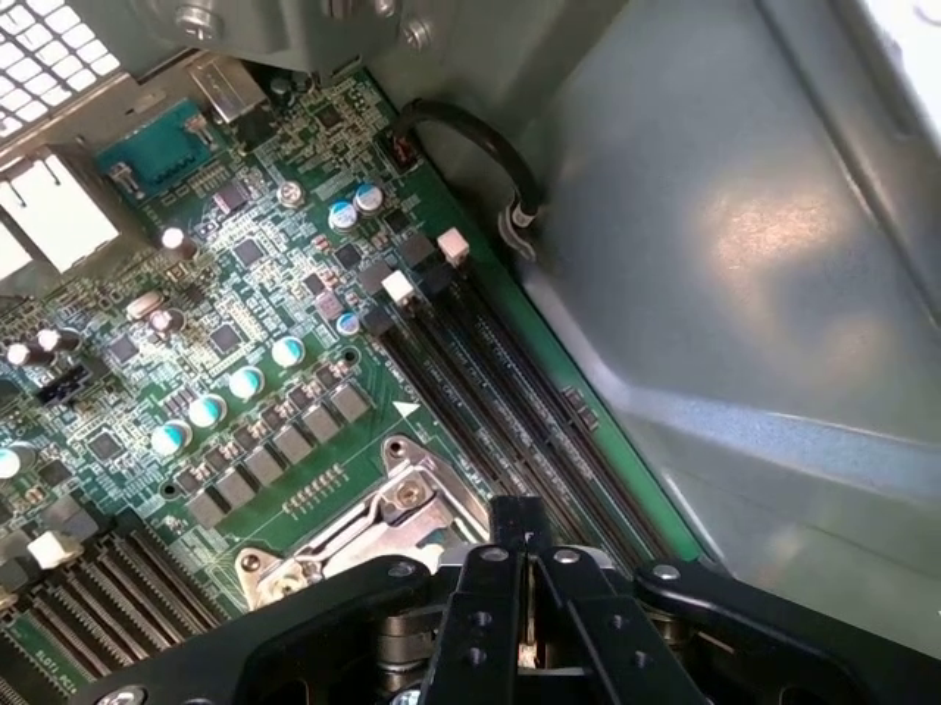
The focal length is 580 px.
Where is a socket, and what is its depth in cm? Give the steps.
Pixel: (368, 513)
Endpoints: (249, 598), (458, 477)
Size in the image = √((458 − 249)² + (598 − 477)²) = 241 px
True size ≈ 7.3 cm
Distance from the camera = focal length × true size / size in the image = 580 × 7.3 / 241 = 17.6 cm
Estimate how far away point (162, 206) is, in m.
0.167
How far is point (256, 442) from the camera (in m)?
0.174
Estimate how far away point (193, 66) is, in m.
0.143
